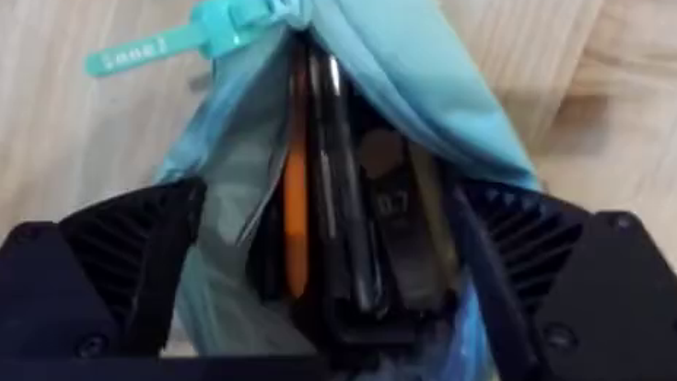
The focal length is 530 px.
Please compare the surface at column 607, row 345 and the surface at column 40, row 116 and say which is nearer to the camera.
the surface at column 607, row 345
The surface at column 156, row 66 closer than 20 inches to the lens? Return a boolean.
true
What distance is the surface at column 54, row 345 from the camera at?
4.3 inches
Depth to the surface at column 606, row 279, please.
4.9 inches
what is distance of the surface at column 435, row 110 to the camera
6.8 inches
